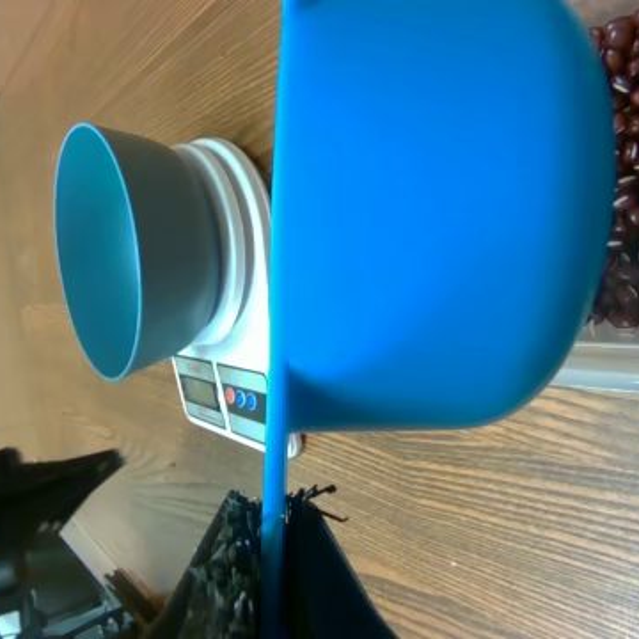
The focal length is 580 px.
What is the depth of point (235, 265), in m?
0.355
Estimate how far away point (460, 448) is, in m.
0.281
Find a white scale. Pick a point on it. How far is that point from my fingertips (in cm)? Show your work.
Where the fingertips would meet: at (282, 528), depth ≈ 9.5 cm
White scale: at (224, 361), depth ≈ 41.7 cm
Ahead = object depth - fingertip depth = 41.7 - 9.5 = 32.2 cm
Right of the fingertips ≈ -4.3 cm
Down from the fingertips ≈ -0.3 cm
Distance = √(ahead² + right² + down²) = √(32.2² + (-4.3)² + (-0.3)²) = 32.5 cm
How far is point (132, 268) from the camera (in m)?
0.458
